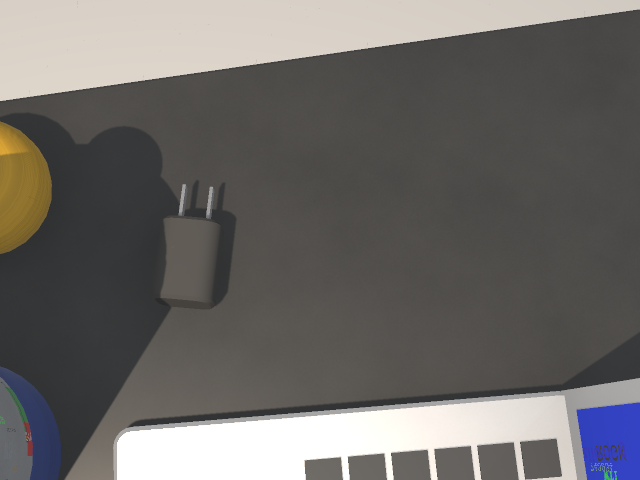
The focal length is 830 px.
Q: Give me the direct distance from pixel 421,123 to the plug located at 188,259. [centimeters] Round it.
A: 14 cm
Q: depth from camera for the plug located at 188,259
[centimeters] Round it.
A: 37 cm
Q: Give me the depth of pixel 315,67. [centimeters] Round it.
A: 42 cm
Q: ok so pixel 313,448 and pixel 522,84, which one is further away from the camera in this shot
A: pixel 522,84
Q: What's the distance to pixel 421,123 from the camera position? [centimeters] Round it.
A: 41 cm
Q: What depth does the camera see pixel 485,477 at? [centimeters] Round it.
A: 36 cm
